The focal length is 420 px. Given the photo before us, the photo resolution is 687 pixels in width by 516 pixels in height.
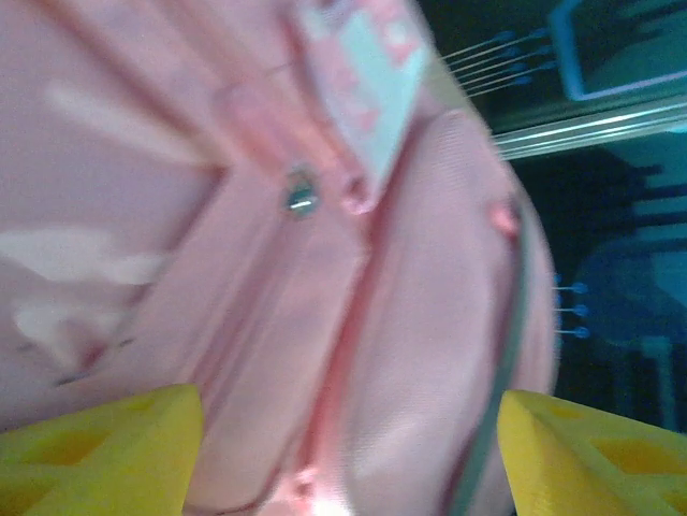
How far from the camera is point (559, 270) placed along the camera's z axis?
723mm

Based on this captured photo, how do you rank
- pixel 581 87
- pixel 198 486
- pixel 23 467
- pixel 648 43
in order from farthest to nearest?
1. pixel 581 87
2. pixel 648 43
3. pixel 198 486
4. pixel 23 467

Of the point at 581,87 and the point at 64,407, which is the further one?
the point at 581,87

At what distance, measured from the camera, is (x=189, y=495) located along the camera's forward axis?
0.328ft

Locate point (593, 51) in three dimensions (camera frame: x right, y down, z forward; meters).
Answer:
(0.335, -0.277, 0.555)

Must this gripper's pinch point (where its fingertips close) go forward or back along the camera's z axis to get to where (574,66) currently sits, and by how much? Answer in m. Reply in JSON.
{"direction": "forward", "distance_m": 0.494}

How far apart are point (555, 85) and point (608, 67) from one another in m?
0.07

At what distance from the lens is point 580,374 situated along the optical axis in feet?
2.22

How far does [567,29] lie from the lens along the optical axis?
0.52 metres

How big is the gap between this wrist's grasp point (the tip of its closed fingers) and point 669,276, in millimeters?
740

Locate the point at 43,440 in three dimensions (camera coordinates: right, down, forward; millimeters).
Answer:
(-50, 30, 68)

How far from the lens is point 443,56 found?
57.6cm

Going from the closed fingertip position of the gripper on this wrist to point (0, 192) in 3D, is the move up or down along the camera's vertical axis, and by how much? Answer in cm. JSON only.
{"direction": "up", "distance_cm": 4.6}

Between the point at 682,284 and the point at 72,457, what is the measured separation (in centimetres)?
78.9

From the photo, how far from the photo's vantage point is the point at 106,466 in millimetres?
61

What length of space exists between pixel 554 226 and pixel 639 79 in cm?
25.3

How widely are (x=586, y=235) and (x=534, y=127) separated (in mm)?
215

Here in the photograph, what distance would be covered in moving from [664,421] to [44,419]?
2.546 feet

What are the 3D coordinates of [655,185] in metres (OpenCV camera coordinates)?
(0.504, -0.116, 0.668)

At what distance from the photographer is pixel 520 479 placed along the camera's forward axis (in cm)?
8.3

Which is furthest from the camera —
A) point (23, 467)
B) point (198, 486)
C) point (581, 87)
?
point (581, 87)

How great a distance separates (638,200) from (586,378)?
30.3 centimetres

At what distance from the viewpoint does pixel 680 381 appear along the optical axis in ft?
1.99

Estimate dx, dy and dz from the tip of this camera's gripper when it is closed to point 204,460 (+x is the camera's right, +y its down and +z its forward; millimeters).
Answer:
(-36, 16, 10)

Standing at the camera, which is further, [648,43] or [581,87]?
[581,87]

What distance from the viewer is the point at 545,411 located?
0.08m

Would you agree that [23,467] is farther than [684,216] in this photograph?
No
